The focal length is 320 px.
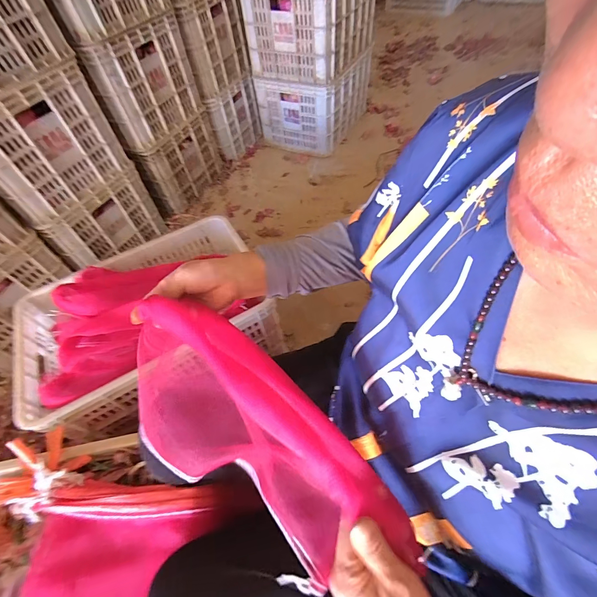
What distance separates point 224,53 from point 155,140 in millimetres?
467

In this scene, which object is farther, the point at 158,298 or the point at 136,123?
the point at 136,123

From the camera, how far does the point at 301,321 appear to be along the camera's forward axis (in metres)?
1.001

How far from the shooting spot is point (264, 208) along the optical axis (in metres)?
1.265

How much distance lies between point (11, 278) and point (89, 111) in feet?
1.667

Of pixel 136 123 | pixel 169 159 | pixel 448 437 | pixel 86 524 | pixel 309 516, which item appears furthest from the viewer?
pixel 169 159

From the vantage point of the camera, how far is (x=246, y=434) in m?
0.341

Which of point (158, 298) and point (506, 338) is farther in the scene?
point (158, 298)

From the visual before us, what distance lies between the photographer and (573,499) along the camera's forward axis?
0.186 meters

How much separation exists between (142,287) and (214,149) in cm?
88.2

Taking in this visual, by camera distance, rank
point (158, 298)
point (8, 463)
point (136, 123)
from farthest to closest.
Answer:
point (136, 123) → point (8, 463) → point (158, 298)

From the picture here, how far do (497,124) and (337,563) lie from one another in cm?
34.4

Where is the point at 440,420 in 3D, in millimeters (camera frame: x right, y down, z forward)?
(118, 102, 264)

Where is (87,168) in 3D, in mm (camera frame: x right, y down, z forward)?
(-615, -381, 925)

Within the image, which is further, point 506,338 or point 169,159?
point 169,159

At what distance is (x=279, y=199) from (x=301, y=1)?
0.614 metres

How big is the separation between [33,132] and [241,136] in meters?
0.838

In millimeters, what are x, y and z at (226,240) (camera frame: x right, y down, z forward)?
(-207, -165, 908)

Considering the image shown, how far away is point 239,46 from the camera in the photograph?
1.253 metres

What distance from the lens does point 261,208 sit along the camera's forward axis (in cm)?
126.5

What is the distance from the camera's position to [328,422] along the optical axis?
0.325 metres

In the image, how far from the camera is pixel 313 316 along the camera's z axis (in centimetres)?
100.7

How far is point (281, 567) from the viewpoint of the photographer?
331 mm
